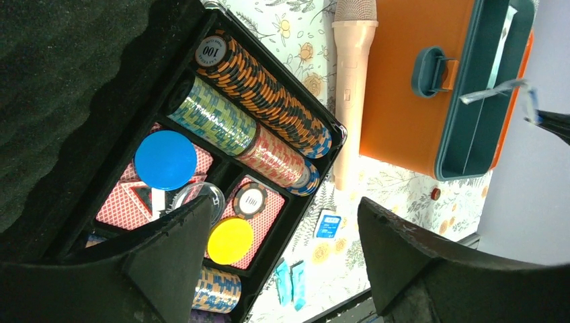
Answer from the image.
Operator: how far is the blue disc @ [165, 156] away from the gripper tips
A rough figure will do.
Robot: 5 inches
